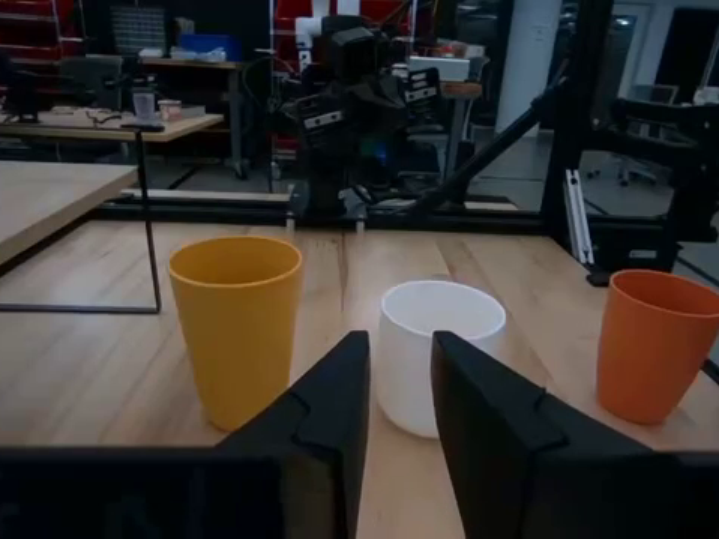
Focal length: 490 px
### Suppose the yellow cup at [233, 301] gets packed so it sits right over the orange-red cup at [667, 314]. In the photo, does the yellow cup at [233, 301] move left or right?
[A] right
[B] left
A

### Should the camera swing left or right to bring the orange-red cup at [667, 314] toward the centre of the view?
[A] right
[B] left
A

